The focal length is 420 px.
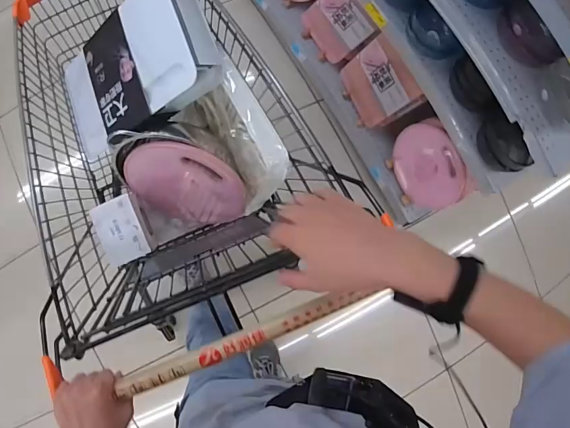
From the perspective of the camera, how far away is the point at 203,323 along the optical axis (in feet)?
3.285

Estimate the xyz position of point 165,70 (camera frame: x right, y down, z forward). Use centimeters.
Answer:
(-22.3, -28.4, 75.1)

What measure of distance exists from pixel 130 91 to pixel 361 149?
0.926 metres

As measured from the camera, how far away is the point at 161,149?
2.789ft

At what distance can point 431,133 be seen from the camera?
50.06 inches

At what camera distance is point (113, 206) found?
876 mm

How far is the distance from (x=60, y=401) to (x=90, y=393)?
4.9cm

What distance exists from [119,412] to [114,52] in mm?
752

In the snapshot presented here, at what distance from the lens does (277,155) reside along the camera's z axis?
0.792 meters

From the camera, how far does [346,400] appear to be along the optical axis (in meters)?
0.460

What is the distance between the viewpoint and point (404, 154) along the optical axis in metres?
1.390

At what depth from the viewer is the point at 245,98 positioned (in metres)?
0.802

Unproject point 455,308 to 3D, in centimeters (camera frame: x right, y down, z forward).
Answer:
(15.3, 7.9, 33.9)

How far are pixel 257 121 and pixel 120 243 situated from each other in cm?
40.2

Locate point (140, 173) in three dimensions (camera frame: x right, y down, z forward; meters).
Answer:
(-0.329, -0.099, 0.914)

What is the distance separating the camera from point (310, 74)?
5.028 feet
